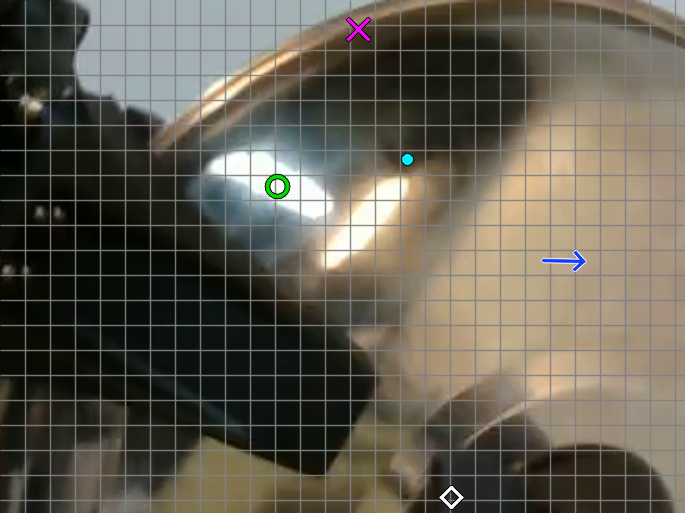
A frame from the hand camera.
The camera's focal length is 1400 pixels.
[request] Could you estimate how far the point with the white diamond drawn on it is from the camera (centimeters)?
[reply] 10.7 cm
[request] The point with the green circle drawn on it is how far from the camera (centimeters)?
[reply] 25.8 cm
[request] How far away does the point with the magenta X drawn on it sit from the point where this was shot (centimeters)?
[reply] 26.2 cm
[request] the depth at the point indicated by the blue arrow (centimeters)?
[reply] 27.4 cm
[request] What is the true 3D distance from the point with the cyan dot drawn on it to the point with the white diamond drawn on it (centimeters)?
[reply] 16.2 cm
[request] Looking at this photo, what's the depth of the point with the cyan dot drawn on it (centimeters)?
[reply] 26.5 cm
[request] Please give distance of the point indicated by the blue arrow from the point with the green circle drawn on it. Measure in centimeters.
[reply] 6.2 cm
